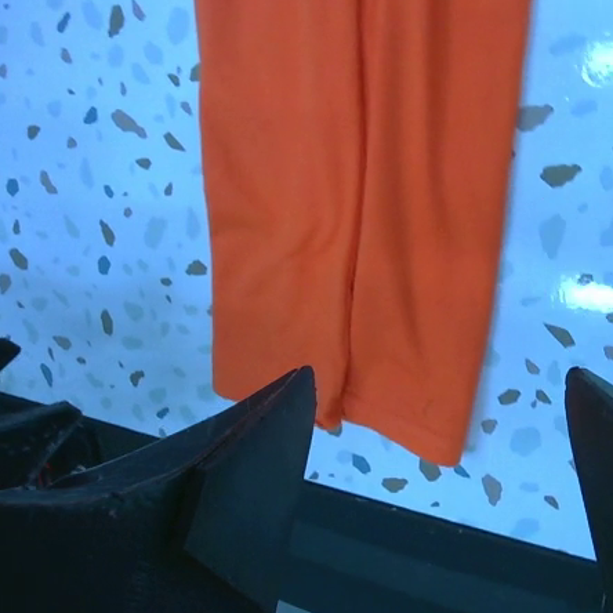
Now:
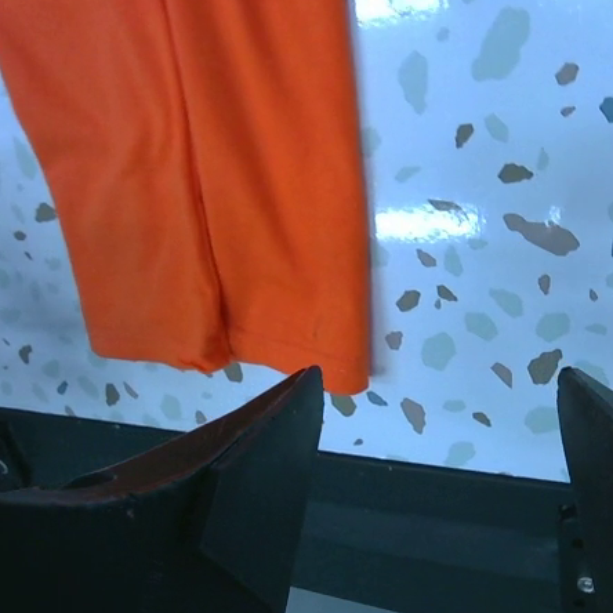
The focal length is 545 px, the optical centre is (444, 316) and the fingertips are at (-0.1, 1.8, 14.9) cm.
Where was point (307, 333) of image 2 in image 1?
[416, 409]
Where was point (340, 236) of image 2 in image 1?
[463, 337]
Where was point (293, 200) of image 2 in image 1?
[430, 303]
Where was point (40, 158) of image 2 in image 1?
[212, 227]
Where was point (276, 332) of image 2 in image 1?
[389, 403]
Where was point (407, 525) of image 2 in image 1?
[465, 583]
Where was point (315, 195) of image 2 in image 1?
[450, 303]
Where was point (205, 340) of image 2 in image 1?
[328, 401]
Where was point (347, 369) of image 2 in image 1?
[448, 446]
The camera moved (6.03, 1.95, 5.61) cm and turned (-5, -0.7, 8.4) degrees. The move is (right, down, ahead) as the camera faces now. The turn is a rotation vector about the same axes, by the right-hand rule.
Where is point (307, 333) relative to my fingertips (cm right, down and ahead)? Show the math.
Match in image 1: (416, 409)
Lens distortion: small
Without the rotation = (416, 409) rotated by (5, 0.7, -8.4) degrees = (433, 363)
Shift in x = 433 − 307 = 126 px
Pixels from centre = 433 − 444 = -11 px
Depth = (focal length × move right − pixels from centre × move ahead) / shift = (545 × 6.03 − (-11) × 5.61) / 126 = (3286.35 − (-61.71)) / 126 = 3348.06 / 126 = 26.6 cm
Right of the camera = (x − centre x) × depth / focal length = (307 − 444) × 26.6 / 545 = -6.7 cm
Down from the camera = (y − centre y) × depth / focal length = (333 − 316) × 26.6 / 545 = 0.8 cm
Offset = (right, down, depth) − fingertips = (-6.7, 0.8, 26.6) − (-0.1, 1.8, 14.9) = (-6.6, -1.0, 11.7) cm
Is that point where the fingertips would close? no
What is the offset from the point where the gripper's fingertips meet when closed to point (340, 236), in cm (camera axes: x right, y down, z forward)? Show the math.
Match in image 1: (463, 337)
Lens distortion: small
Without the rotation = (463, 337) rotated by (5, 0.7, -8.4) degrees = (469, 286)
Shift in x = 469 − 340 = 129 px
Pixels from centre = 469 − 444 = 25 px
Depth = (focal length × move right − pixels from centre × move ahead) / shift = (545 × 6.03 − 25 × 5.61) / 129 = (3286.35 − 140.25) / 129 = 3146.1 / 129 = 24.4 cm
Right of the camera = (x − centre x) × depth / focal length = (340 − 444) × 24.4 / 545 = -4.7 cm
Down from the camera = (y − centre y) × depth / focal length = (236 − 316) × 24.4 / 545 = -3.6 cm
Offset = (right, down, depth) − fingertips = (-4.7, -3.6, 24.4) − (-0.1, 1.8, 14.9) = (-4.6, -5.4, 9.5) cm
Is that point where the fingertips would close? no
